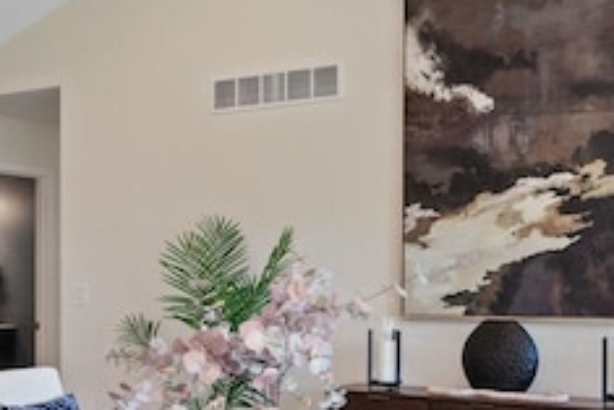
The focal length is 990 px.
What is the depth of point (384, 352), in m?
4.613
